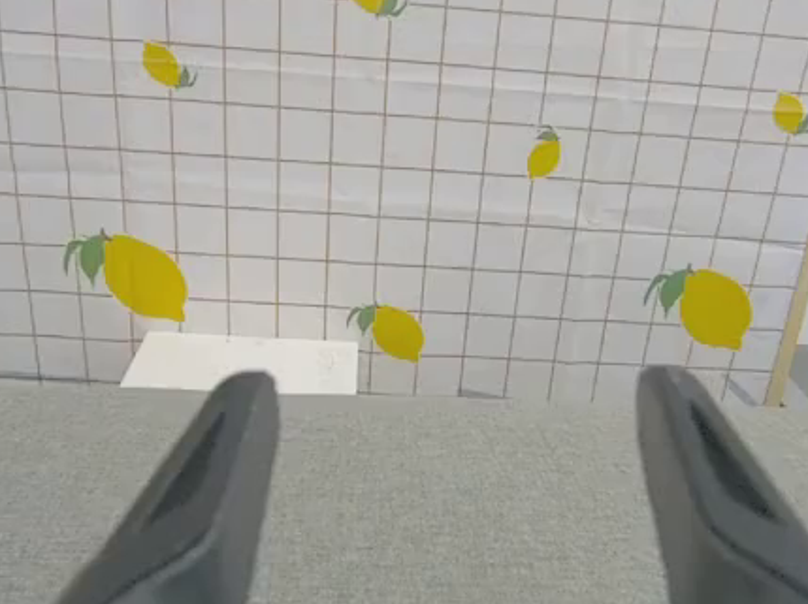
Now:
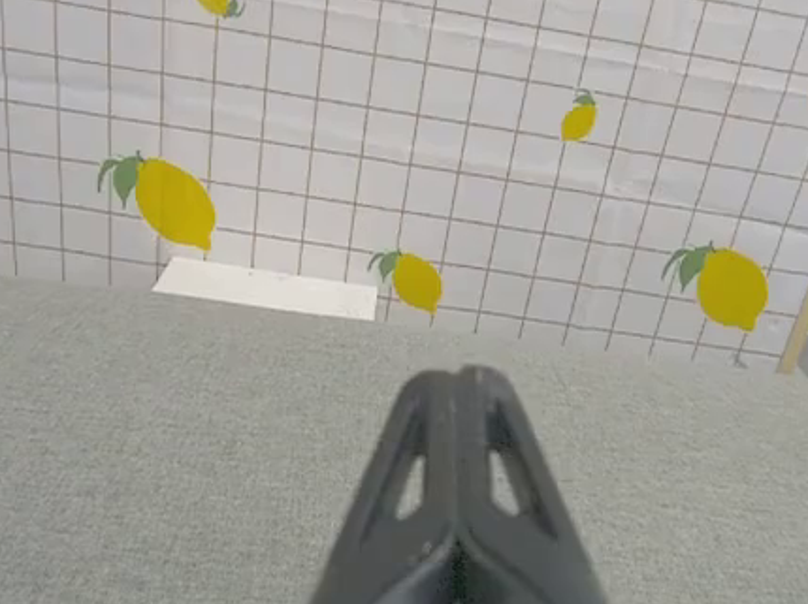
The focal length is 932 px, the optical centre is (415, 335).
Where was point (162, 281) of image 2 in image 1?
[138, 359]
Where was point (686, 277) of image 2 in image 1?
[668, 302]
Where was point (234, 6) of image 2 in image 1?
[186, 76]
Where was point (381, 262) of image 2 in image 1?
[359, 316]
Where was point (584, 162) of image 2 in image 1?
[554, 198]
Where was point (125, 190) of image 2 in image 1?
[92, 270]
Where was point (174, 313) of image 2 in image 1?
[140, 412]
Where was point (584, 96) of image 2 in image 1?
[547, 133]
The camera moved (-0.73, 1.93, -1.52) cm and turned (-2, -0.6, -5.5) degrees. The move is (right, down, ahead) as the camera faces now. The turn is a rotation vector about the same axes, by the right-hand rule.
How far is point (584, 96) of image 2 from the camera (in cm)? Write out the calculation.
Same point in image 1: (547, 133)
Lens distortion: small
With the camera's turn undone = (547, 133) rotated by (2, 0.6, 5.5) degrees = (579, 113)
Parallax in y = 113 - 96 = 17 px
Pixels from centre = 113 - 335 = -222 px
Depth = (focal length * move down - pixels from centre * move ahead) / parallax = (932 * 1.93 - (-222) * (-1.52)) / 17 = (1798.76 - 337.44) / 17 = 1461.32 / 17 = 86.0 cm
